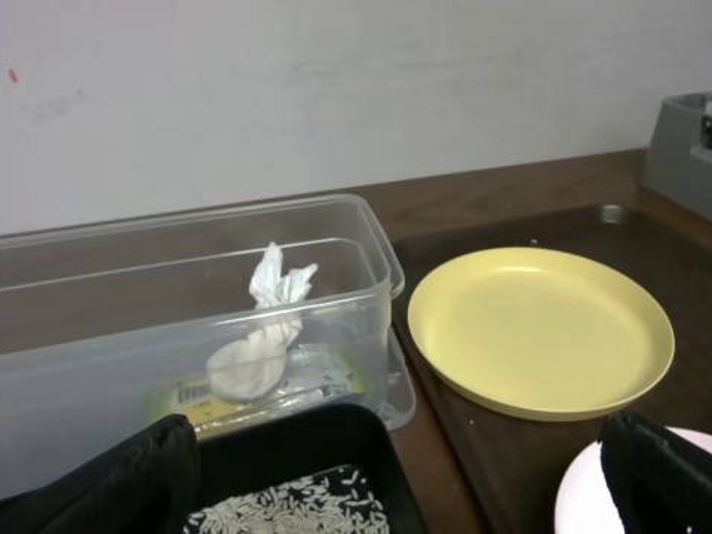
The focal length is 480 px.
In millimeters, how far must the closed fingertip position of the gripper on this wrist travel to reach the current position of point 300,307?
150

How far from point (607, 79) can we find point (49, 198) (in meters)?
0.69

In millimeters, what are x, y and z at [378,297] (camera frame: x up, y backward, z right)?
(-16, -247, 12)

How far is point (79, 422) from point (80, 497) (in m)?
0.22

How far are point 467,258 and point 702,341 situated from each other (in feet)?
0.61

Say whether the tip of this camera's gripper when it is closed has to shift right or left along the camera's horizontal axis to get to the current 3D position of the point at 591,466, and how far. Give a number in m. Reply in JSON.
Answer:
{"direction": "right", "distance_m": 0.100}

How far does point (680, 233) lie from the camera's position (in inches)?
16.99

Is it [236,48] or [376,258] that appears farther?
[236,48]

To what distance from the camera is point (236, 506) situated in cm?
25.8

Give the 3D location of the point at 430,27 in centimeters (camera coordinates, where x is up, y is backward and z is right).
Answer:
(27.1, -53.8, 8.5)

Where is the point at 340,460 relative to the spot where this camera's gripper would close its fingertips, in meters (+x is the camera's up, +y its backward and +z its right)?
(-0.074, -0.176, -0.016)

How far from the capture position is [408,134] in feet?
1.95

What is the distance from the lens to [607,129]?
2.089 ft

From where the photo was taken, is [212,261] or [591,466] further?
[212,261]

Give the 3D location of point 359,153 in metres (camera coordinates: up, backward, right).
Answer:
(0.139, -0.595, 0.006)

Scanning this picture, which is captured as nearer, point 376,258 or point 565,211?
point 376,258

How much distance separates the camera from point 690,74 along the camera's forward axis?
24.35 inches

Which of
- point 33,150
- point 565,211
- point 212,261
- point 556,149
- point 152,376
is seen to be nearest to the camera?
point 152,376

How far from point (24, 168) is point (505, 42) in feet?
1.82

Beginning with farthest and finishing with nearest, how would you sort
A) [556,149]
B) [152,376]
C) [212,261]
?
[556,149], [212,261], [152,376]

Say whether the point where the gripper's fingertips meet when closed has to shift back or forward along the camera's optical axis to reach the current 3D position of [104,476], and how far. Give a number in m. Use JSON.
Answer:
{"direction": "back", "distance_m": 0.019}

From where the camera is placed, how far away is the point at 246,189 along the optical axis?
595mm

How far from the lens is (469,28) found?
1.789 ft

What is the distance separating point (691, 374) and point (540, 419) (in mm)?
116

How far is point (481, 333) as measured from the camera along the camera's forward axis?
35.4 centimetres

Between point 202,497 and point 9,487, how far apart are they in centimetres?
10.7

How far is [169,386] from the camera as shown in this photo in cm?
25.9
